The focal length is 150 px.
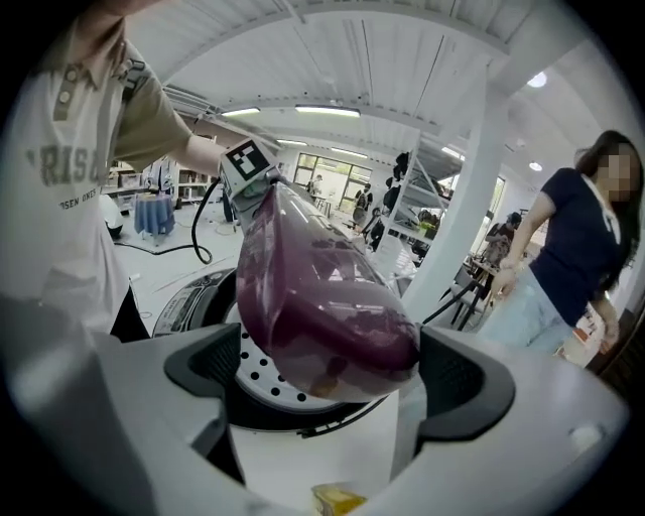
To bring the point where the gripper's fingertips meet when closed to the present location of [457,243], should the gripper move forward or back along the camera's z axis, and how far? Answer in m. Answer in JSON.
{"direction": "forward", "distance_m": 0.864}

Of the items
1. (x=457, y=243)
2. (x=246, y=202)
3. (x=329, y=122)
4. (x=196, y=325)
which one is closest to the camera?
(x=196, y=325)

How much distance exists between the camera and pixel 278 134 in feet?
14.235

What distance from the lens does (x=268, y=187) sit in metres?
0.228

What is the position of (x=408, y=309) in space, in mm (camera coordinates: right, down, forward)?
(766, 526, 1271)

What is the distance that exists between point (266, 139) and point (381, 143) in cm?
436.5

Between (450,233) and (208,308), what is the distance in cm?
138.8

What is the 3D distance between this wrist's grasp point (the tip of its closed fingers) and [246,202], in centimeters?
21.4

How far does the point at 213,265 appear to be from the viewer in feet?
5.670

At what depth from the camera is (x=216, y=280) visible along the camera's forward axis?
206 mm

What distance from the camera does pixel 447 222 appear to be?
3.339 ft

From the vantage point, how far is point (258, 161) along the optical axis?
0.659 ft

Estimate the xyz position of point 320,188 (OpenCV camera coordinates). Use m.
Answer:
(-0.235, -2.617, 5.826)

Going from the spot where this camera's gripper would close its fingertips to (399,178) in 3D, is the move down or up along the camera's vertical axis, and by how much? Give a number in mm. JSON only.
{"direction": "up", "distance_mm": 1056}

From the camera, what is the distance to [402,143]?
2991 mm

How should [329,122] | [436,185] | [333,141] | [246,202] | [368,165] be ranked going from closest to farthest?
[246,202], [436,185], [329,122], [333,141], [368,165]

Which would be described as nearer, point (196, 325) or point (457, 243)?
point (196, 325)

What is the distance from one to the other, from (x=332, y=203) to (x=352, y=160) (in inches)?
71.62

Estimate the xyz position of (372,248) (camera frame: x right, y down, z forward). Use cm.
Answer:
(45.5, -5.4, 147.6)

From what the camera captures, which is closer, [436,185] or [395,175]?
[436,185]

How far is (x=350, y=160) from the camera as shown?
5.188 metres

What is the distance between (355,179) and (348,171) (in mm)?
411

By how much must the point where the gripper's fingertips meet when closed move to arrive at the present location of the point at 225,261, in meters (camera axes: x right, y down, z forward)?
(-1.426, 0.057, 1.797)

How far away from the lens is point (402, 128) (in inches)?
92.13

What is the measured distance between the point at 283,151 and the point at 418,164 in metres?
6.385

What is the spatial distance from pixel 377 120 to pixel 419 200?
2196mm

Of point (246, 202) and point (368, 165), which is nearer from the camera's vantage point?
point (246, 202)
